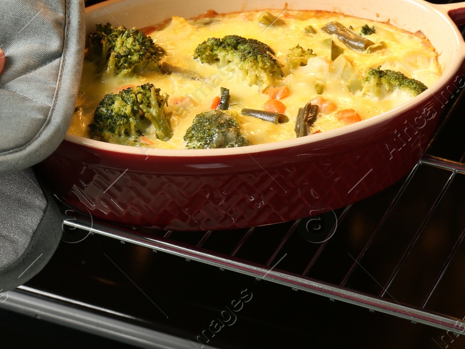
| the broccoli floret at (241,58) measured length | 2.1 inches |
| the red ceramic baking dish at (289,160) camera depth | 29.9 inches |
